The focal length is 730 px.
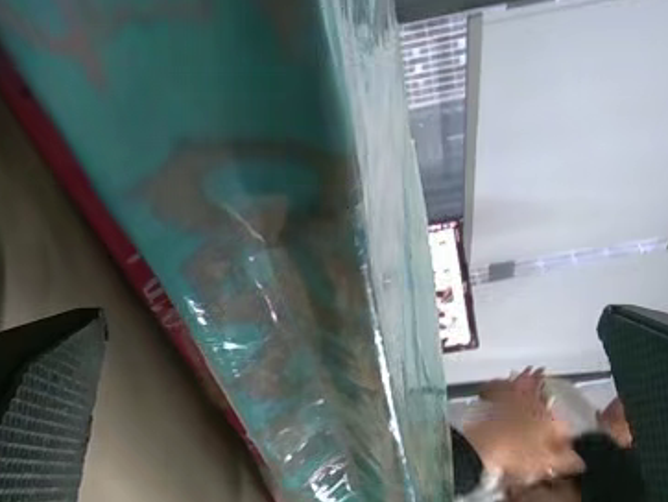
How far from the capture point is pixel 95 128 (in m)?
0.07

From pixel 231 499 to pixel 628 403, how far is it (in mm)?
140

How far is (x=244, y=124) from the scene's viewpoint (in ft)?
0.23

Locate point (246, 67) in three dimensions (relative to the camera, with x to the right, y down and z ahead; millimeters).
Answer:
(-8, -17, 66)

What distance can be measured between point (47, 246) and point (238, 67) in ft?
0.20

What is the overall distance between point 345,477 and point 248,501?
10.0cm

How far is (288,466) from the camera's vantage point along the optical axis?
135mm

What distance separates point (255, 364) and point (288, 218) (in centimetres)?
3.3

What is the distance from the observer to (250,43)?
0.213ft

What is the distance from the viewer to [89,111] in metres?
0.07

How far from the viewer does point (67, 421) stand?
8.0 cm

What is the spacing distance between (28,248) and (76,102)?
44 millimetres

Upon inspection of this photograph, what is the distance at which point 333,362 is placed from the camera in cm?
10.3

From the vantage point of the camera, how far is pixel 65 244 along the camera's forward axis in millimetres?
118

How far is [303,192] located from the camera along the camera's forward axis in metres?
0.07

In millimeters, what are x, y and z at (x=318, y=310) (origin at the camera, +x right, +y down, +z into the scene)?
(-2, 8, 93)

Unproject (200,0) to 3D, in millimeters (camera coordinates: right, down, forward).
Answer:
(-12, -22, 63)
